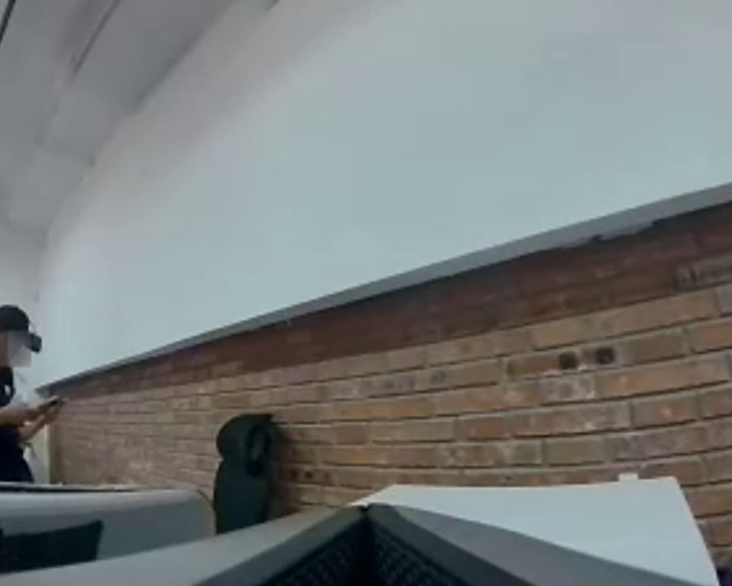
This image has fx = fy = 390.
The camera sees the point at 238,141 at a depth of 1.35 m.
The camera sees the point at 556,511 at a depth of 0.40 m.
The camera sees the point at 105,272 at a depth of 2.05 m.
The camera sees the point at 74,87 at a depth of 2.05 m.
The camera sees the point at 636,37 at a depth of 0.60 m.
